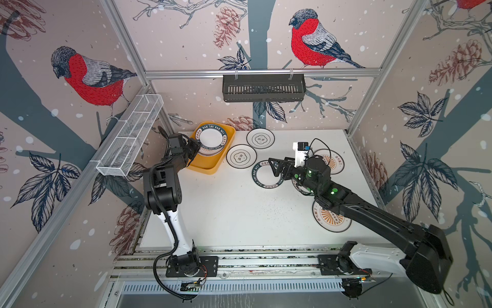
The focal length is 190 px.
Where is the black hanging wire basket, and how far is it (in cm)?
(292, 87), 95.4 cm
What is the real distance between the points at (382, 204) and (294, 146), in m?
0.67
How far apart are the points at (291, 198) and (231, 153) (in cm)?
42.4
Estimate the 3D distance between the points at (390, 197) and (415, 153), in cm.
26.8
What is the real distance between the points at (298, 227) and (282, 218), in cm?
8.3
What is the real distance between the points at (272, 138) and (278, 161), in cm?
53.6
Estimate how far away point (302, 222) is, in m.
0.86
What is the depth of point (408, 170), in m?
0.79
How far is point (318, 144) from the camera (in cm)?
116.7
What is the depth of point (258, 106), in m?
1.14
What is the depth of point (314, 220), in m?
0.86
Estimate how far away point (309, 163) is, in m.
0.58
